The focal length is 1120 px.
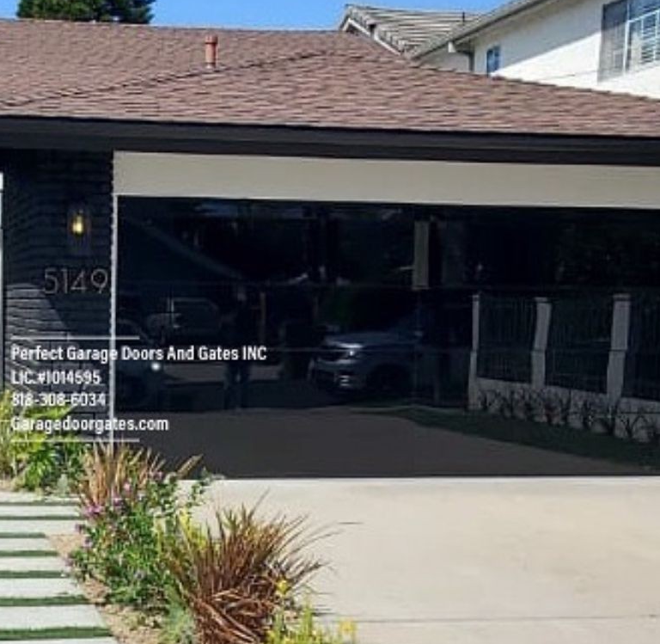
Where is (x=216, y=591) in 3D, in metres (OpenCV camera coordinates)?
(-0.51, 1.22, 5.05)

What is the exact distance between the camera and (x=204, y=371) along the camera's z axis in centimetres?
998

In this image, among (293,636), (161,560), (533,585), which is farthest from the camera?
(533,585)

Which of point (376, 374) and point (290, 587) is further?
point (376, 374)

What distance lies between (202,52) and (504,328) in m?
6.91

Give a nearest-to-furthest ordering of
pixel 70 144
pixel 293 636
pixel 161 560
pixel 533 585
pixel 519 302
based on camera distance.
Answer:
pixel 293 636 < pixel 161 560 < pixel 533 585 < pixel 70 144 < pixel 519 302

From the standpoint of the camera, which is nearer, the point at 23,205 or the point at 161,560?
the point at 161,560

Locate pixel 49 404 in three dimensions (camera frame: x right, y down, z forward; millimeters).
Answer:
(-2380, 700, 9536)

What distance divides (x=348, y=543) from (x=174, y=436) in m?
2.96

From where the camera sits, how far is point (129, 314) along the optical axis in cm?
971

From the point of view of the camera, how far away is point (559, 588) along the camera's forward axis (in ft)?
22.0

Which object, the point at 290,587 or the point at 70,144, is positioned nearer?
the point at 290,587

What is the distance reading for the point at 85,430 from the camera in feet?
31.5

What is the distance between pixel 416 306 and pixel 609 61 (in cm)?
630

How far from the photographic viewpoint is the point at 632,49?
14221mm

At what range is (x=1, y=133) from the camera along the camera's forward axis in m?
8.56

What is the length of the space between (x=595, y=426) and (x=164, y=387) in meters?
4.26

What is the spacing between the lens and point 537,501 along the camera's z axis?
950 cm

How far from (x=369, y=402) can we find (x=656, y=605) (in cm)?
428

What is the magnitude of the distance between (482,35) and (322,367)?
10535mm

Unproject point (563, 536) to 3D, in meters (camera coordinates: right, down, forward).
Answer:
(1.70, 1.56, 8.11)

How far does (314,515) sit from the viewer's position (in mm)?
8582

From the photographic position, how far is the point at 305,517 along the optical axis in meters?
8.41
